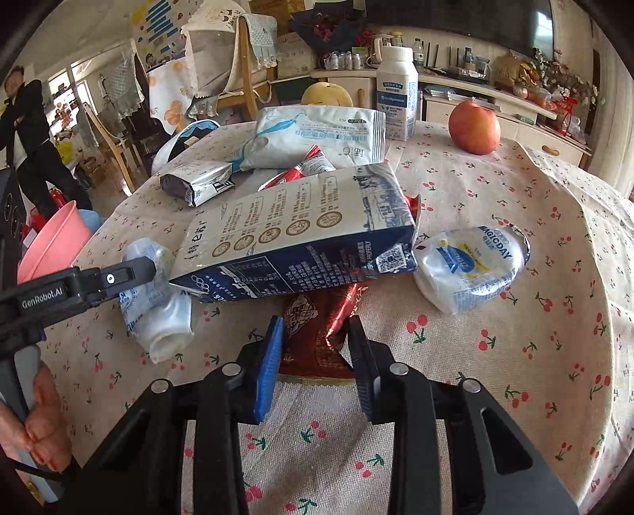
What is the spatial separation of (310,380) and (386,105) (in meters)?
0.32

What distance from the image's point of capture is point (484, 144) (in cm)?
23.5

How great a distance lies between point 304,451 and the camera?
9.1 centimetres

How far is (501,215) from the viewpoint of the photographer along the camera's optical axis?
177mm

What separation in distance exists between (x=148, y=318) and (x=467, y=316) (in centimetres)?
19.4

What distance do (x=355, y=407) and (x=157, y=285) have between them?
0.14 meters

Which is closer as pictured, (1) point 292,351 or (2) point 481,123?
(1) point 292,351

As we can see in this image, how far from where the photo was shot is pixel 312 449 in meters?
0.09

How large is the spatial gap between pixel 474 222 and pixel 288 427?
201mm

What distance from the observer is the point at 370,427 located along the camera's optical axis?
0.314 ft

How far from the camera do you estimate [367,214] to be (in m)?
0.10

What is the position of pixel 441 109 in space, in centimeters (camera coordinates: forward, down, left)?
(98.4, -81.1, -65.0)

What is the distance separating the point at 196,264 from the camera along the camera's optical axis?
0.12 meters

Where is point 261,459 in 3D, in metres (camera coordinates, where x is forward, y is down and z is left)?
(0.089, 0.097, 0.028)

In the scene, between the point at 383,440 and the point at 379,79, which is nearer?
the point at 383,440

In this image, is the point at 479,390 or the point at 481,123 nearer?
the point at 479,390

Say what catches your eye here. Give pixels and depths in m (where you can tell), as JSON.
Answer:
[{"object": "dark foil pack", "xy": [196, 182], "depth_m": 0.216}, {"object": "yellow fruit", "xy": [327, 95], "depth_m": 0.289}, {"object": "person", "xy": [28, 131]}, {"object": "red snack wrapper", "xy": [317, 317], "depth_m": 0.114}, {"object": "blue-and-white milk carton", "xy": [293, 238], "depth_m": 0.102}, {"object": "pink basin", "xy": [52, 242]}]

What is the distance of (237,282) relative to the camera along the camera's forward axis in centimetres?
11.8
